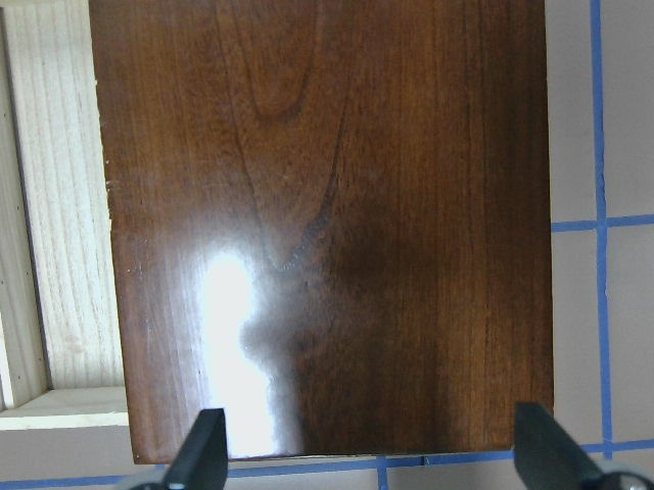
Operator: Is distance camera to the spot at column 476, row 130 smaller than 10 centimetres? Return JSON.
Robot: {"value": false}
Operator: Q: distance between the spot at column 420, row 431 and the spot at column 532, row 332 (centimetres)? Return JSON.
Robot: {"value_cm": 7.3}
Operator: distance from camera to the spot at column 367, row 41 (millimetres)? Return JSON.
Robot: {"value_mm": 211}
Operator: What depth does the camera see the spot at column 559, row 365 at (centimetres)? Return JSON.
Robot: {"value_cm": 50.7}
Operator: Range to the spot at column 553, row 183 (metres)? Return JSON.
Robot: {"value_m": 0.491}
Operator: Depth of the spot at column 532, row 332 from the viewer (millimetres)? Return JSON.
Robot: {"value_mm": 225}
